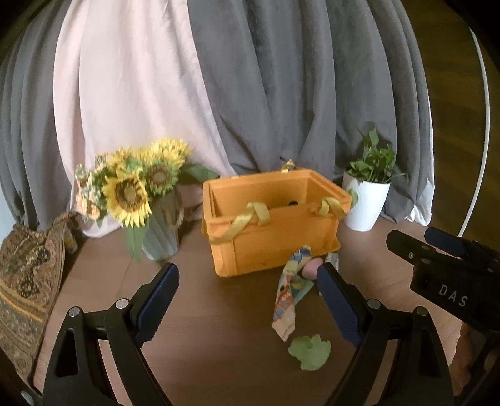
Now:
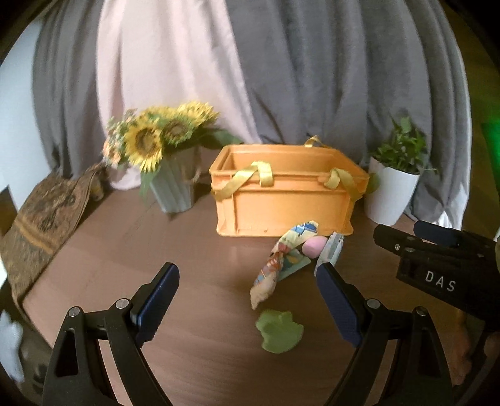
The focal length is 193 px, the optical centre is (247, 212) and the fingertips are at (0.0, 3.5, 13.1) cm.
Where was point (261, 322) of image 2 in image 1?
[294, 348]
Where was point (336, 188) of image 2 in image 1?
[326, 214]
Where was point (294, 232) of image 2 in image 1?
[294, 261]
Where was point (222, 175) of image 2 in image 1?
[220, 223]
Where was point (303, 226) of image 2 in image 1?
[299, 253]
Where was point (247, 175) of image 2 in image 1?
[247, 219]
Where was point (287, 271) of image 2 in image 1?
[296, 298]
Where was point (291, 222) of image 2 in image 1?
[286, 250]
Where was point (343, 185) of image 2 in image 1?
[332, 211]
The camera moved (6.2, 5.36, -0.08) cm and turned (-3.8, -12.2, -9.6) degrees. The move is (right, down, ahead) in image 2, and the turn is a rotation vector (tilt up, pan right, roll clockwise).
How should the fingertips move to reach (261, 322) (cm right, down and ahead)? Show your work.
In image 1: (294, 348)
Lens distortion: too large to triangulate
Depth ≈ 20.4 cm
Right of the camera ≈ 1.7 cm
Down from the camera ≈ 13.1 cm
From the fingertips = (right, down, depth) - fingertips = (1.7, 13.1, 20.4) - (0.0, 3.5, 13.1) = (1.7, 9.6, 7.3) cm
Between the fingers? no
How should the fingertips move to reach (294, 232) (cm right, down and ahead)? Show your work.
In image 1: (294, 261)
Lens distortion: small
With the camera's turn undone = (294, 261) rotated by (3.8, 12.2, 9.6) degrees = (331, 262)
Parallax in x = 331 - 294 = 37 px
Pixels from centre = 331 - 247 = 84 px
Depth = (focal length × move right - pixels from centre × move ahead) / parallax = (193 × 6.2 - 84 × (-0.08)) / 37 = (1196.6 - (-6.72)) / 37 = 1203.32 / 37 = 32.5 cm
Right of the camera = (x - centre x) × depth / focal length = (294 - 247) × 32.5 / 193 = 7.9 cm
Down from the camera = (y - centre y) × depth / focal length = (232 - 212) × 32.5 / 193 = 3.4 cm
From the fingertips = (right, down, depth) - fingertips = (7.9, 3.4, 32.5) - (0.0, 3.5, 13.1) = (7.9, -0.1, 19.4) cm
Between the fingers? no
